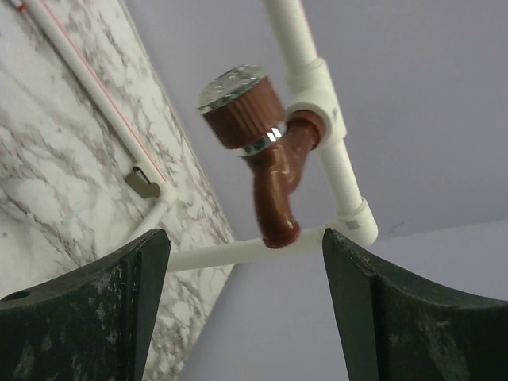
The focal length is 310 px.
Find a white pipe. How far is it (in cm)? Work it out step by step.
Pixel: (251, 250)
Opposite edges: (245, 240), (249, 261)
Span in the image = sqrt((249 - 245)^2 + (261 - 240)^2) = 21 px
Actual span ≈ 2.4 cm
Depth = focal length * actual span / span in the image = 310 * 2.4 / 21 = 35.4 cm
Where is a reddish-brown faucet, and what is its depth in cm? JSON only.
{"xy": [242, 109], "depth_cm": 13.9}
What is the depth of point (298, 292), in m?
0.688
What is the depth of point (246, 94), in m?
0.138
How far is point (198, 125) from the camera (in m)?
0.726
